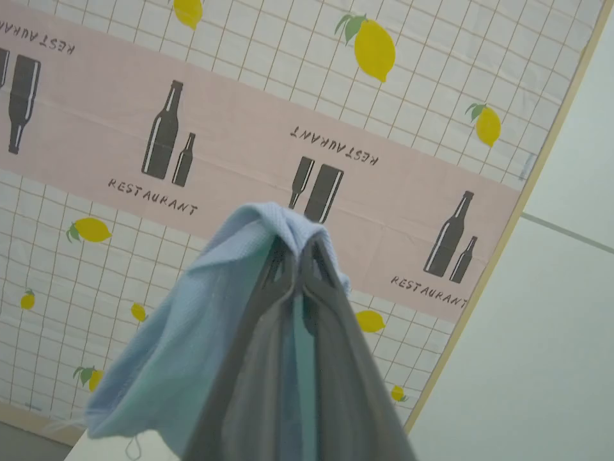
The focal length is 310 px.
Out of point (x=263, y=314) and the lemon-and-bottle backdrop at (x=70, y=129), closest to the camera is point (x=263, y=314).
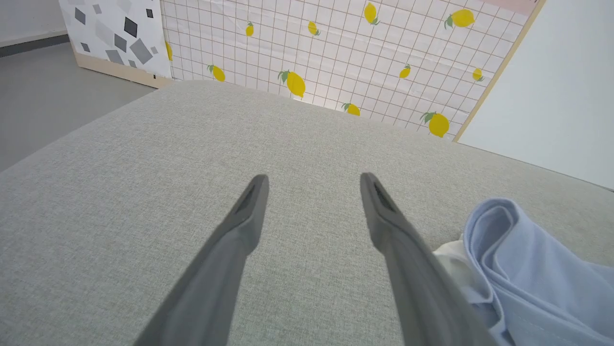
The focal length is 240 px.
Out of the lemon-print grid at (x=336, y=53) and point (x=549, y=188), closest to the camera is point (x=549, y=188).
